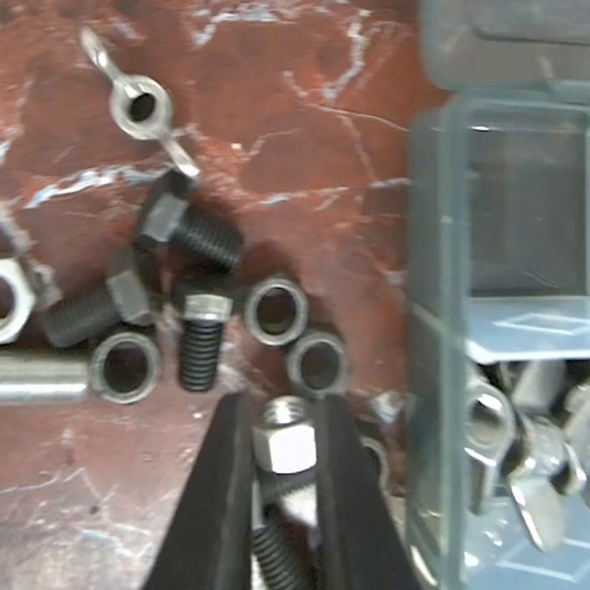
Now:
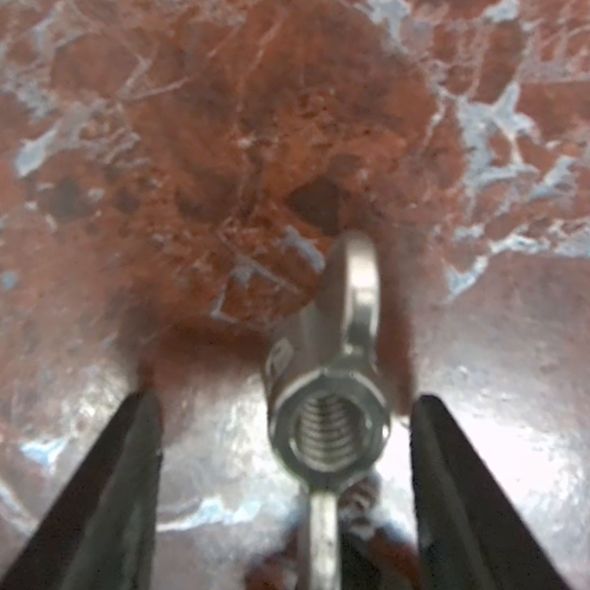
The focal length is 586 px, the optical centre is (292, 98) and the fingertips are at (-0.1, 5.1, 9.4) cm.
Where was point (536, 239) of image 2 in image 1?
[235, 14]
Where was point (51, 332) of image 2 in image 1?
out of view
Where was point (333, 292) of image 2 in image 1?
[138, 51]
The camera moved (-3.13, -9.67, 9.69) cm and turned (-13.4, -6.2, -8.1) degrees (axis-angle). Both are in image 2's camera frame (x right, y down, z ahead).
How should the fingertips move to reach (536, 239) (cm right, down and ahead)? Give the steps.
In image 1: (235, 14)
Lens distortion: small
With the camera's turn undone = (235, 14) rotated by (13.4, 6.2, 8.1) degrees = (320, -136)
Disparity in y = -136 - 239 = -375 px
Pixels from centre = -136 - 98 = -234 px
Depth = (focal length * move down - pixels from centre * move ahead) / disparity = (586 * (-9.67) - (-234) * 9.69) / (-375) = (-5666.62 - (-2267.46)) / (-375) = -3399.16 / (-375) = 9.1 cm
Right of the camera: about 3.8 cm
Down from the camera: about 2.0 cm
Offset = (right, down, depth) - fingertips = (3.8, 2.0, 9.1) - (-0.1, 5.1, 9.4) = (3.9, -3.1, -0.3) cm
Between the fingers? no
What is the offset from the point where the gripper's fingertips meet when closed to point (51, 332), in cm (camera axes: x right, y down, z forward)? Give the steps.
In image 1: out of view, so can't triangulate
Depth by eye: about 9.4 cm
Right of the camera: about -3.9 cm
Down from the camera: about 3.5 cm
Offset = (right, down, depth) - fingertips = (-3.9, 3.5, 9.4) - (-0.1, 5.1, 9.4) = (-3.8, -1.6, 0.0) cm
Between the fingers? maybe
